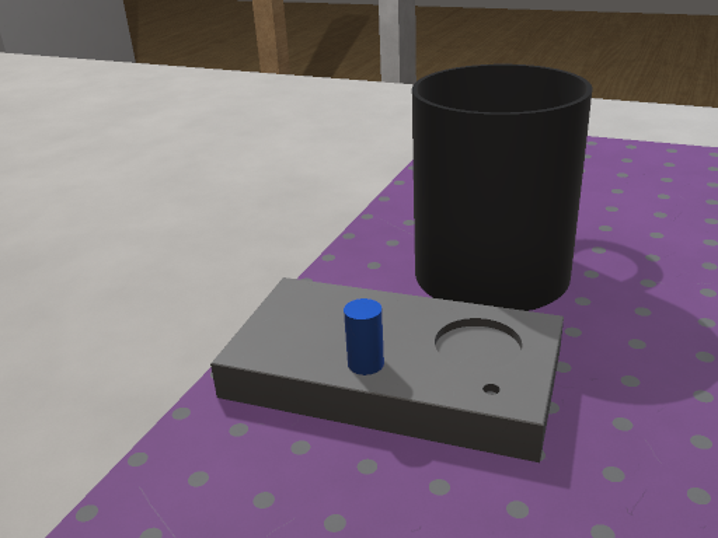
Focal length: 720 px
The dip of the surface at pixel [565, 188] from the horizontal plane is 90°.
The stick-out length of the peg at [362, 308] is 2.7 centimeters.
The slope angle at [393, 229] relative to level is 0°.
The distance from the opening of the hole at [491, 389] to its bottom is 0.4 centimeters.
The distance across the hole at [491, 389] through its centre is 0.7 centimeters.
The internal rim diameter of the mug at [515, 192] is 7.9 centimeters.
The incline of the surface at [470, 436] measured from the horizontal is 90°.
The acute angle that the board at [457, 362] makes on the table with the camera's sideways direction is 19°.
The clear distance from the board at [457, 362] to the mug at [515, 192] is 2.1 centimeters.
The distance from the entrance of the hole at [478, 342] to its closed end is 0.4 centimeters.
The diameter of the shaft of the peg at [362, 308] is 1.5 centimeters.
